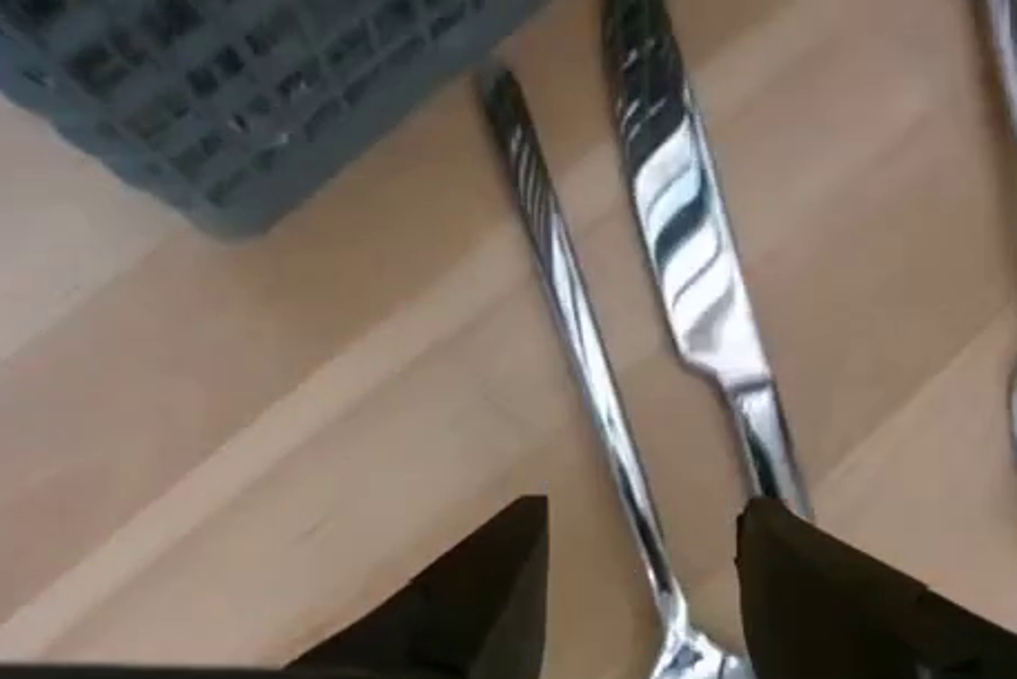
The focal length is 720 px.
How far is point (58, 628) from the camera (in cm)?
15.5
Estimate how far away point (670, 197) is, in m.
0.173
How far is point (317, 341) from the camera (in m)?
0.166
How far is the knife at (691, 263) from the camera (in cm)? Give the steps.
Physical span ≈ 2.1 cm
Edges: (653, 274), (737, 250)
Apparent span = √((737 − 653)² + (274 − 250)²) = 87 px
Depth = focal length × physical span / apparent span = 720 × 2.1 / 87 = 17.4 cm
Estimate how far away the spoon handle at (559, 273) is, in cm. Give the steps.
Physical span ≈ 14.1 cm
Edges: (492, 67), (677, 632)
Apparent span = √((677 − 492)² + (632 − 67)²) = 595 px
Depth = focal length × physical span / apparent span = 720 × 14.1 / 595 = 17.1 cm
